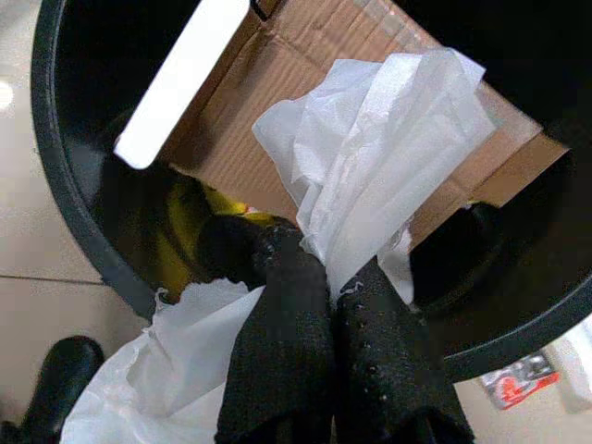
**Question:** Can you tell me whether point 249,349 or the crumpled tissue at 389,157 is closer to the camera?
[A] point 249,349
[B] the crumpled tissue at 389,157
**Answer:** A

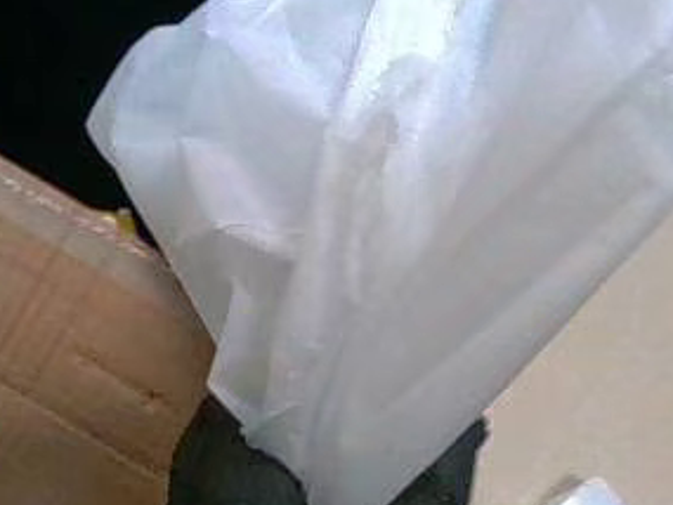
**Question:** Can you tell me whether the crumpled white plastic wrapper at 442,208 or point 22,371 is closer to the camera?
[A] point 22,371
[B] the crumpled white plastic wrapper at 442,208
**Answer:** B

